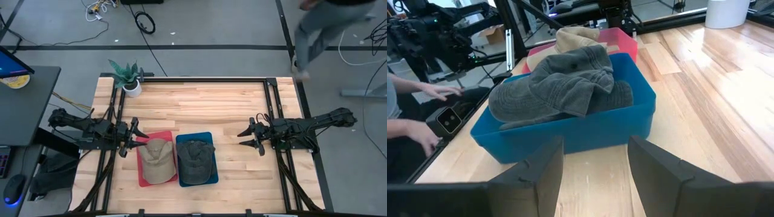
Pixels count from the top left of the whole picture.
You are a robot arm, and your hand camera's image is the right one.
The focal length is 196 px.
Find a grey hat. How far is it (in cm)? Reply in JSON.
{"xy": [562, 81], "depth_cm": 25.4}
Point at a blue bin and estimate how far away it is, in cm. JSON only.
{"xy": [587, 129], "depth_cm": 24.8}
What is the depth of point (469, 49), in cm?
77.0
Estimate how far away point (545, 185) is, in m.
0.065
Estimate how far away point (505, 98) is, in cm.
30.1
